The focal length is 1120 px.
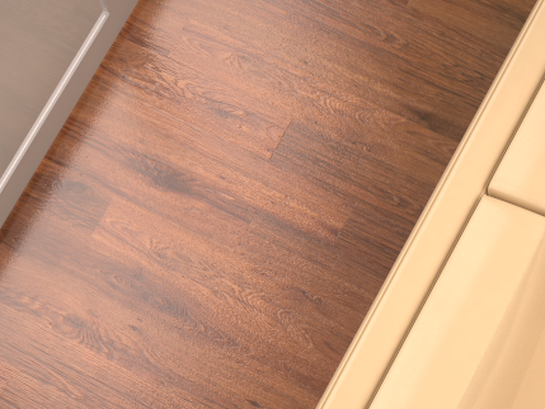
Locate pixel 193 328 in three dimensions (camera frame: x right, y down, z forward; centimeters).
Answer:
(-19, 30, 268)

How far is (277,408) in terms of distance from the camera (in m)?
2.60

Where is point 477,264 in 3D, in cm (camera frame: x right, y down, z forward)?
(33, 10, 183)

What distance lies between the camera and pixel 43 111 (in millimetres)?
2764

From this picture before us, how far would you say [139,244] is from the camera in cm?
277

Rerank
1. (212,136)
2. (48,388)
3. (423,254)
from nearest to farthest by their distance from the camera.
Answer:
(423,254) < (48,388) < (212,136)

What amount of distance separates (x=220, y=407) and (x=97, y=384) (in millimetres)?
304

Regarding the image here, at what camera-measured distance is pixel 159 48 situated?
2.96 metres

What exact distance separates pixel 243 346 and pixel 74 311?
1.39 ft

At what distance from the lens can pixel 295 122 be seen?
2862 millimetres

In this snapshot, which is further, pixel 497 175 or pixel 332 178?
pixel 332 178

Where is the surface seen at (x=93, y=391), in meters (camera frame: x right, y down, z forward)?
(-0.43, 0.44, 2.64)

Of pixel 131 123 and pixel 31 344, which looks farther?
pixel 131 123

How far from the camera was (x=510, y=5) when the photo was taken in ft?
9.63

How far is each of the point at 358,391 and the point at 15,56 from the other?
1192 mm

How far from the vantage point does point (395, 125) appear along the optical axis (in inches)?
112

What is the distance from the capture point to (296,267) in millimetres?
2724

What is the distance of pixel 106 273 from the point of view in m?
2.75

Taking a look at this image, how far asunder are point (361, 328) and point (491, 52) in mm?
1258

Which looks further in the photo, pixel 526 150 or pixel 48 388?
pixel 48 388

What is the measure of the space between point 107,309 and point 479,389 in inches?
47.0

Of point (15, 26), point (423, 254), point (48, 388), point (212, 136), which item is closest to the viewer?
point (423, 254)

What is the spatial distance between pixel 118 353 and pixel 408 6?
114cm
